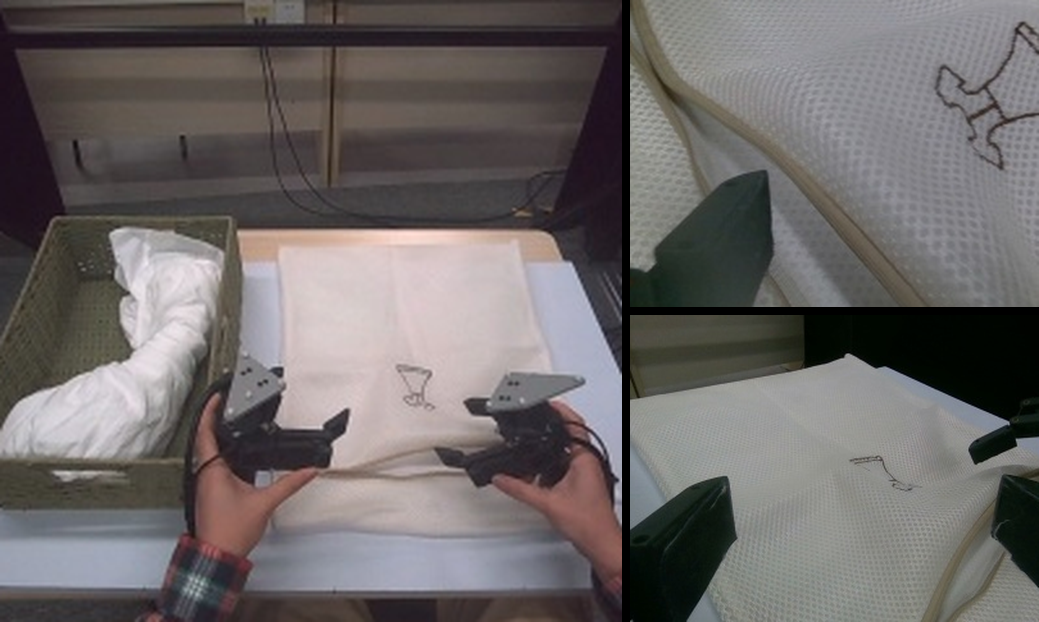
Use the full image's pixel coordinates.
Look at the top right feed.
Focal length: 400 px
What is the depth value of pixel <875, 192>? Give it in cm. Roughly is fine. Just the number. 13
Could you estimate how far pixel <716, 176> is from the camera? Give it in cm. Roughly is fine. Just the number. 16
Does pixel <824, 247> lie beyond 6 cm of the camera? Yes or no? yes
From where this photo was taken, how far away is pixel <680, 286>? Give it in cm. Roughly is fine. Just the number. 7
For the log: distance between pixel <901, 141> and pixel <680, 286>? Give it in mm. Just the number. 94
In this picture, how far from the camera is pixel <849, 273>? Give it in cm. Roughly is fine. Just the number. 13
